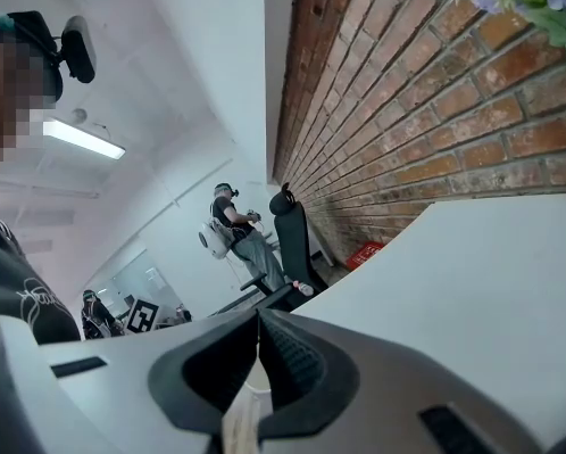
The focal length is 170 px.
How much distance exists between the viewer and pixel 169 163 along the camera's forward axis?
101.21 inches

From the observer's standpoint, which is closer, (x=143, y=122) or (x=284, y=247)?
(x=284, y=247)

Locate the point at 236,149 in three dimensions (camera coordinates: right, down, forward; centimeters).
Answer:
(-77.1, -134.6, 273.7)

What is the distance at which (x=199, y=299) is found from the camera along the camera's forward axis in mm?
2785

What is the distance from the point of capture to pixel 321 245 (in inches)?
86.86

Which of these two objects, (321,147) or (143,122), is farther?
(143,122)

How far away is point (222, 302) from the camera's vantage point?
2845mm

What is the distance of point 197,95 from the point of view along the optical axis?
6.892 feet

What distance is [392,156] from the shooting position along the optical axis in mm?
501

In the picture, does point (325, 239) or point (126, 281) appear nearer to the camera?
point (325, 239)

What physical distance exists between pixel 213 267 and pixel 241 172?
174.1 centimetres

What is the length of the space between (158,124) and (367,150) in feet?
10.348

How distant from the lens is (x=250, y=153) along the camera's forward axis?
207.4 centimetres

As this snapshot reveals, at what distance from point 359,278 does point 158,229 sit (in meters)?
3.284

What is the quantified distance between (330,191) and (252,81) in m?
0.791

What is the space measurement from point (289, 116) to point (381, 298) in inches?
40.00

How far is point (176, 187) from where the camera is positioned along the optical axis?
2.621 m

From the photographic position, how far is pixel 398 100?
0.351 metres

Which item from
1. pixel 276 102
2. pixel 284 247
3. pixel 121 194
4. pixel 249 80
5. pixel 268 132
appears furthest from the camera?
pixel 121 194

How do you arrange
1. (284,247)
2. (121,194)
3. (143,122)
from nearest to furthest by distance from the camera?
(284,247), (143,122), (121,194)

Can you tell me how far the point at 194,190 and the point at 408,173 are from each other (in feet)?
9.689

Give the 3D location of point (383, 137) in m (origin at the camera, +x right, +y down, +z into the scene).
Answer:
(0.327, -0.281, 0.482)

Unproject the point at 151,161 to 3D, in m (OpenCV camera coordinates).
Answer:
(-2.400, -1.244, 2.503)
